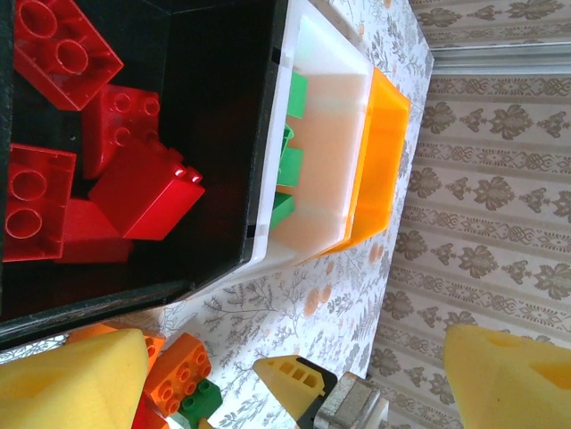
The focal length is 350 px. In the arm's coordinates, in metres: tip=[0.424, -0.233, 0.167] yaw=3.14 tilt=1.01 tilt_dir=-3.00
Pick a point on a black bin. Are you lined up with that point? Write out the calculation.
Black bin: at (207, 54)
Going straight down, the gripper lands at: (65, 246)
Gap right in the picture ≈ 0.081 m
Gap up in the picture ≈ 0.085 m
Picture right, in the arm's axes = (cos(yaw), sin(yaw)) = (cos(3.14), sin(3.14)) = (-1.000, 0.002)
Picture up, in the arm's axes = (-sin(yaw), cos(yaw)) = (-0.002, -1.000)
Move = gap right · picture right + gap up · picture up = 0.081 · (-1.000, 0.002) + 0.085 · (-0.002, -1.000) = (-0.081, -0.085) m
Goal = tip + move = (0.424, -0.233) + (-0.081, -0.085) = (0.343, -0.318) m
Length of the move = √((-0.081)² + (-0.085)²) = 0.117 m
Lined up (within 0.02 m)? 0.117 ≥ 0.02, so no
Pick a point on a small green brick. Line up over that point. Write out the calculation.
Small green brick: at (298, 89)
Going straight down, the gripper lands at: (65, 246)
Gap right in the picture ≈ 0.179 m
Gap up in the picture ≈ 0.067 m
Picture right, in the arm's axes = (cos(yaw), sin(yaw)) = (cos(3.14), sin(3.14)) = (-1.000, 0.002)
Picture up, in the arm's axes = (-sin(yaw), cos(yaw)) = (-0.002, -1.000)
Move = gap right · picture right + gap up · picture up = 0.179 · (-1.000, 0.002) + 0.067 · (-0.002, -1.000) = (-0.179, -0.067) m
Goal = tip + move = (0.424, -0.233) + (-0.179, -0.067) = (0.245, -0.300) m
Length of the move = √((-0.179)² + (-0.067)²) = 0.191 m
Lined up already (within 0.02 m)? 0.191 ≥ 0.02, so no
